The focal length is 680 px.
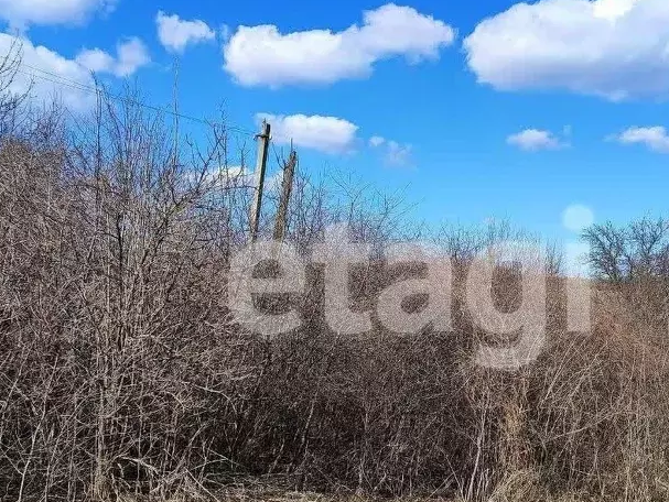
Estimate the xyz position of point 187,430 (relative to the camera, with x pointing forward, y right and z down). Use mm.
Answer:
(6726, -1402, 1750)

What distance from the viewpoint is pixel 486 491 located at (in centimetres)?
692

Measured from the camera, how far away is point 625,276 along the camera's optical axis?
2282 cm

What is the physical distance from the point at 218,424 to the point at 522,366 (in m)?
3.23

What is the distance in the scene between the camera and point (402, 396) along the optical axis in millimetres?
7329

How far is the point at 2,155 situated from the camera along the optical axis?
25.3 ft

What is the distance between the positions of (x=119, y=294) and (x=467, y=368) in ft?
11.6

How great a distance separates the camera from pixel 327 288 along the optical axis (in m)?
7.70

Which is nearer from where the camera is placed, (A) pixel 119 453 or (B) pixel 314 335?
(A) pixel 119 453

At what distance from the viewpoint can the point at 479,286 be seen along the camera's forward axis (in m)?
8.00

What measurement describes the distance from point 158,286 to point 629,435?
4634 millimetres

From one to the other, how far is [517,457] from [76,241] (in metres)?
4.72

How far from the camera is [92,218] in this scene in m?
6.21

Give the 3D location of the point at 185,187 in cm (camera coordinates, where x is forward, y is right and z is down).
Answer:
(635, -131, -56)

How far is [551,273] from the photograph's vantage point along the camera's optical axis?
9258mm

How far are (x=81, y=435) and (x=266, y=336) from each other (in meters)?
1.94

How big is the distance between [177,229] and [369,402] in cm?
275

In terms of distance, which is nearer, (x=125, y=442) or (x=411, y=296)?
(x=125, y=442)

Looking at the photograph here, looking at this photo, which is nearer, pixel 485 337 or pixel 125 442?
pixel 125 442

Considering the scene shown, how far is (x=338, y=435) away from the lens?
755cm

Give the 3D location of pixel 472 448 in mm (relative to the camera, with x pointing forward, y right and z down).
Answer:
(7209, 1494, 2152)
